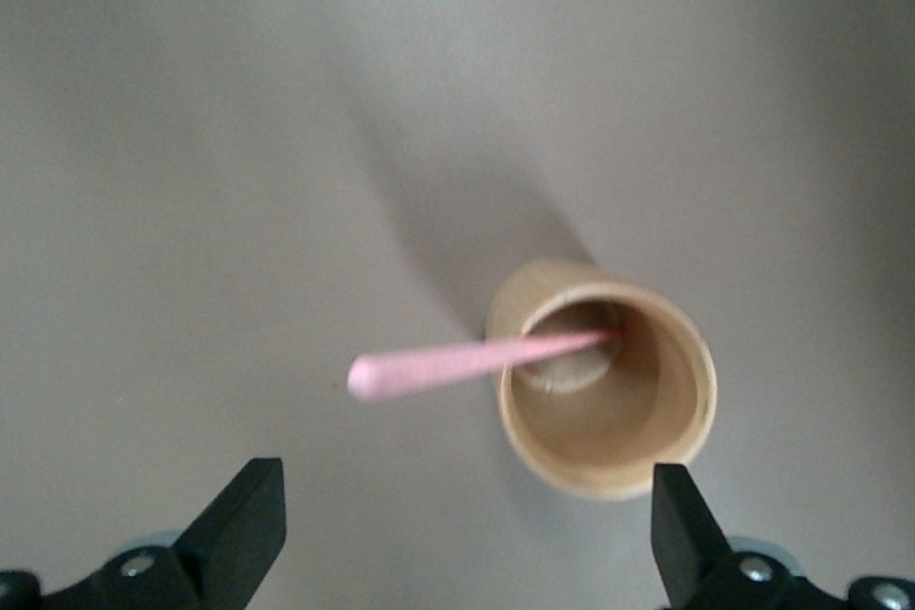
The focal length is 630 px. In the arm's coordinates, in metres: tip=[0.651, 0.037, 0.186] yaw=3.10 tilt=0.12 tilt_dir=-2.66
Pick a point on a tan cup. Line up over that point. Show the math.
Tan cup: pixel (592, 416)
Spot straight below the gripper: (458, 339)
Offset right in the image ≈ 0.063 m
Offset up in the image ≈ -0.030 m
Image right, in the arm's axes = (cos(yaw), sin(yaw)) = (cos(3.10), sin(3.10)) = (-0.999, 0.042)
Image up, in the arm's axes = (-sin(yaw), cos(yaw)) = (-0.042, -0.999)
Move = offset right × image right + offset up × image up = 0.063 × (-0.999, 0.042) + (-0.030) × (-0.042, -0.999) = (-0.062, 0.033) m
New position = tip + move = (0.651, 0.037) + (-0.062, 0.033) = (0.589, 0.070) m
Length of the move = √((-0.062)² + 0.033²) = 0.070 m
Already lined up (within 0.02 m)? 0.070 ≥ 0.02, so no
